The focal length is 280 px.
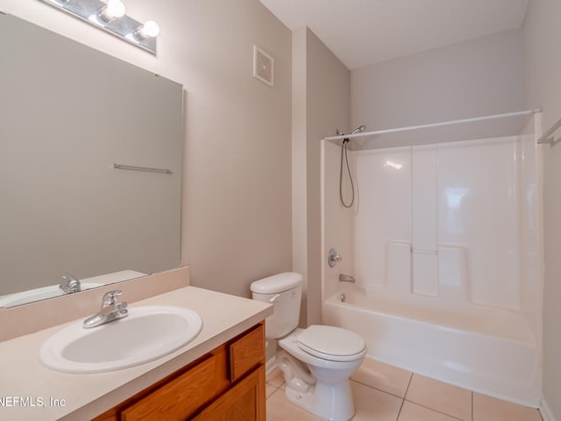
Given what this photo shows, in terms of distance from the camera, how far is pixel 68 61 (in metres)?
1.03

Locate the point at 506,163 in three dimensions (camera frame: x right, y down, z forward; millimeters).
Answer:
(1835, -385, 2353)

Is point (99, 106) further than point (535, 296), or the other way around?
point (535, 296)

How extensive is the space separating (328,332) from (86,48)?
190 cm

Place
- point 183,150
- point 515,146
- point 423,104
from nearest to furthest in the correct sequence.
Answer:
point 183,150 < point 515,146 < point 423,104

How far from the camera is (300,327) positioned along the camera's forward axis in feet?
7.30

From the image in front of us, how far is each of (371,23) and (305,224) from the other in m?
1.67

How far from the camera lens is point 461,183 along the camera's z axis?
2.52 metres

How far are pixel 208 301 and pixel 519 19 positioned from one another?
304 cm

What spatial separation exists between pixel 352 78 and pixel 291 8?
4.02 feet

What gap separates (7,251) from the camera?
90 cm

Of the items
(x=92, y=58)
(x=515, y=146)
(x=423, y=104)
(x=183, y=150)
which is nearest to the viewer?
(x=92, y=58)

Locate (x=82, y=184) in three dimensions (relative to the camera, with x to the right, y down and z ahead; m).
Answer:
(-0.77, -0.10, 1.07)

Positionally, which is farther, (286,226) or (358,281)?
(358,281)

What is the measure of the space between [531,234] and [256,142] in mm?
1996

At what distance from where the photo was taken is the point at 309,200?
7.41 ft

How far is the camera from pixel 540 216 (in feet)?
5.89

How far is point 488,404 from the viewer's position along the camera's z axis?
177cm

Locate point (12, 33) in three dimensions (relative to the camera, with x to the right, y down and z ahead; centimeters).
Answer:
(-89, -59, 90)

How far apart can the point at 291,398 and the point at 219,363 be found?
43.6 inches

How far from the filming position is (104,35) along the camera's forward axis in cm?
114

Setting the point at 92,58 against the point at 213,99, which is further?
the point at 213,99

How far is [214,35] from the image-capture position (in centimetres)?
162
